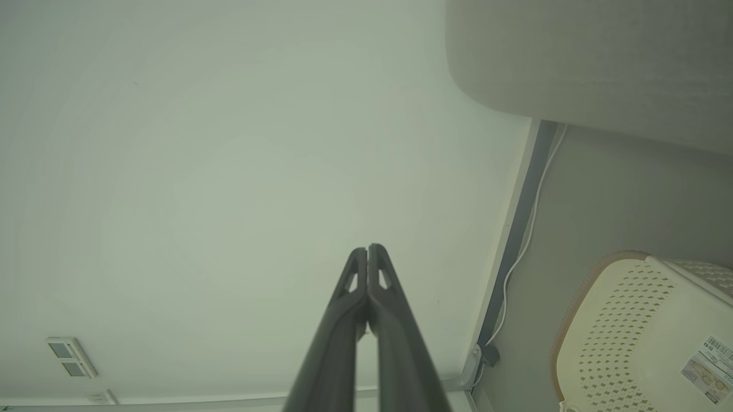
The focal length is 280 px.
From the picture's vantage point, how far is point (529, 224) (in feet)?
2.484

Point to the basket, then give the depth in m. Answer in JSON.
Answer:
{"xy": [624, 320], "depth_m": 0.435}

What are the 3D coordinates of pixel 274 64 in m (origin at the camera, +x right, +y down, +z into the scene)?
(-0.172, -0.311, 0.532)

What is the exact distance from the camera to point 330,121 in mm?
593

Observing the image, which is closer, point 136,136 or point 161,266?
point 136,136

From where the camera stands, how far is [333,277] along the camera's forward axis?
2.560 ft

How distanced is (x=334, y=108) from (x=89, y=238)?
639mm

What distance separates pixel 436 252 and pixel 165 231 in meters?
0.683

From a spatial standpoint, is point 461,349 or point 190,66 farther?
point 461,349

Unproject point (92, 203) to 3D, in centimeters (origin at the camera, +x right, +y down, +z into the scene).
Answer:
(-59.7, -5.2, 59.7)

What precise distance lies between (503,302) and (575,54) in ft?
2.775

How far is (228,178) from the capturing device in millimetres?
619

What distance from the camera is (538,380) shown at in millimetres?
734

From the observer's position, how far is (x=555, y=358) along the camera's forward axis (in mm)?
465

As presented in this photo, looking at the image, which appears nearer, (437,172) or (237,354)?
(437,172)

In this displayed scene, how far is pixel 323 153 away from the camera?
62.2 cm

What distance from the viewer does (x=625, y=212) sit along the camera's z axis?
49.5 cm

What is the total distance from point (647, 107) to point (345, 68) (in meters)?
0.506
